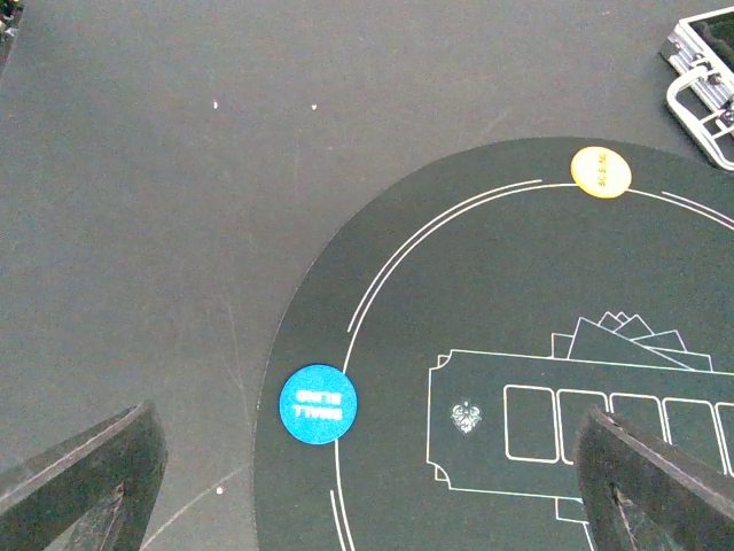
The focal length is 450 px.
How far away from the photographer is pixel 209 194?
350 mm

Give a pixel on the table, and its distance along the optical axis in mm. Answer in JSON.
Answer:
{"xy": [172, 172], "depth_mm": 356}

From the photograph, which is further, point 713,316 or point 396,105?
point 396,105

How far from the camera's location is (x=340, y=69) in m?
0.41

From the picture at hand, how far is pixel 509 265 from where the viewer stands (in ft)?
1.09

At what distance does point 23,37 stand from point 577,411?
0.57m

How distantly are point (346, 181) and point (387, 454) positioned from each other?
20.5 cm

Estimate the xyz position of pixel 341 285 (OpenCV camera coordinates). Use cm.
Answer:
(-2.0, 0.5, 32.0)

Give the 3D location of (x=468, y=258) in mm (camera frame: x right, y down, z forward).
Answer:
(74, -15, 333)

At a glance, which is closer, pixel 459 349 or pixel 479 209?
pixel 459 349

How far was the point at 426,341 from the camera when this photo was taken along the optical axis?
1.003ft

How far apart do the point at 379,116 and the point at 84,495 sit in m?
0.37

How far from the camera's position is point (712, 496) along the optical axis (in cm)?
6.1

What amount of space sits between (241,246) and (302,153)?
9.6 centimetres

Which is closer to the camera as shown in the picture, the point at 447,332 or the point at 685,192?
the point at 447,332

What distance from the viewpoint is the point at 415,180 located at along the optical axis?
14.19 inches

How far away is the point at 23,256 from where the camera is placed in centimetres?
32.1

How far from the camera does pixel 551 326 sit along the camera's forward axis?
314 millimetres
